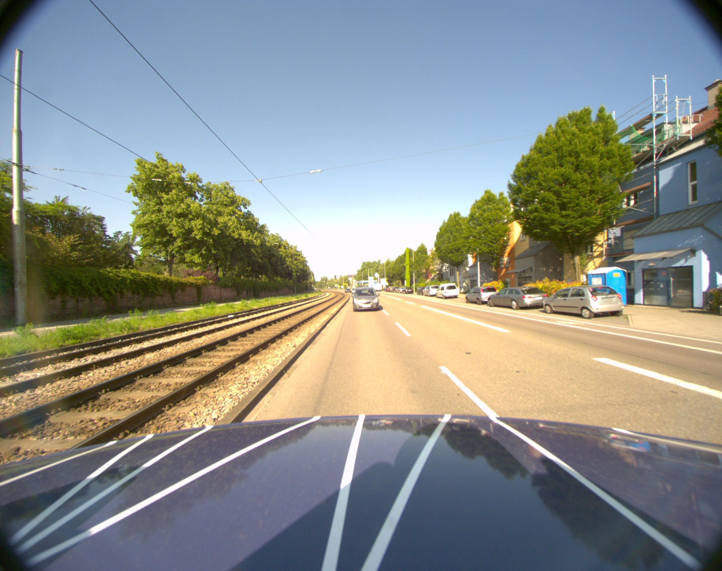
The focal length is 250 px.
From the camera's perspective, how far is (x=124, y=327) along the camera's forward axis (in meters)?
9.17

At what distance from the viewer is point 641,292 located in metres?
14.2

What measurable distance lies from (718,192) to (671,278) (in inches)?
169

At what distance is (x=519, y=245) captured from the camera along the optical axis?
95.9 feet

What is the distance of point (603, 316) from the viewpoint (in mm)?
12363

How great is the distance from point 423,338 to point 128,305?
62.3 ft

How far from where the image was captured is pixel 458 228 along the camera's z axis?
37.8 meters

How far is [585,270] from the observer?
67.8 ft

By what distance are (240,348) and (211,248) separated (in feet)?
80.2

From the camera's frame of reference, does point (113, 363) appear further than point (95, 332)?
No

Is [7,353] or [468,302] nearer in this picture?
[7,353]

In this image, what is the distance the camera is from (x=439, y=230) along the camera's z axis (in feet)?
138

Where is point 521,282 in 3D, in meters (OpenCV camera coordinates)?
(15.89, -0.60, 25.38)

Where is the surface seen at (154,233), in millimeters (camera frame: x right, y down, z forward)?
(-21231, -5598, 25859)

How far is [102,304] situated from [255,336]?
12.0 m

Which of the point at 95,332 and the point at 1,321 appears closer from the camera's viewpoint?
the point at 95,332

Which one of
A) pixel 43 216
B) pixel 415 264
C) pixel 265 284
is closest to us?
pixel 43 216

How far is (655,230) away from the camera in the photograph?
45.0 ft

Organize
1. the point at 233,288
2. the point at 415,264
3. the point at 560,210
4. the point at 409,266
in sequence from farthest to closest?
the point at 409,266
the point at 415,264
the point at 233,288
the point at 560,210

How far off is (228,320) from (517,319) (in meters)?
14.8

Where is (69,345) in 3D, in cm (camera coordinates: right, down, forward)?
(-849, 164, 735)

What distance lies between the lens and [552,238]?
18.7 m

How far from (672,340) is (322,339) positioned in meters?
10.8
